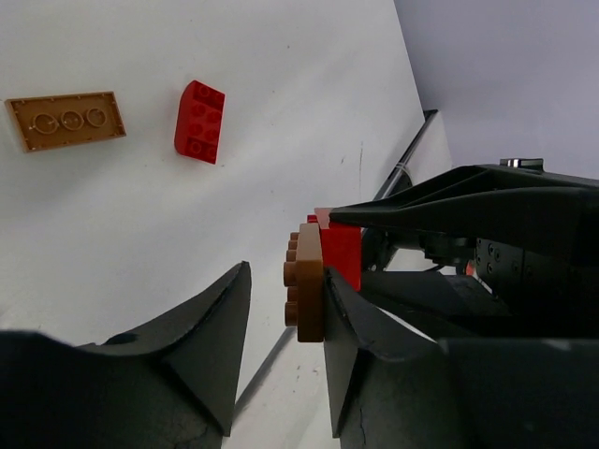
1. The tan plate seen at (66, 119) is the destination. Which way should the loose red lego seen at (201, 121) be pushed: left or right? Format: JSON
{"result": "left"}
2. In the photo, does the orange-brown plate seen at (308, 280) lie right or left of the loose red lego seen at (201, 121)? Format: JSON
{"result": "right"}
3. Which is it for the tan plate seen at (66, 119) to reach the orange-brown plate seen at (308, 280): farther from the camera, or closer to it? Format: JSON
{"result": "closer"}
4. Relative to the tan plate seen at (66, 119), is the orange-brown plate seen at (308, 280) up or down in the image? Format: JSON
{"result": "down"}
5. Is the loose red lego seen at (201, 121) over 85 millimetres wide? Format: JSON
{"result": false}
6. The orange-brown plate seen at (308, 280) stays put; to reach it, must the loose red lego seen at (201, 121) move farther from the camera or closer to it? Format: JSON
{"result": "closer"}
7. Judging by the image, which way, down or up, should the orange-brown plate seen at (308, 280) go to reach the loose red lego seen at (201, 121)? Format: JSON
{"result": "up"}
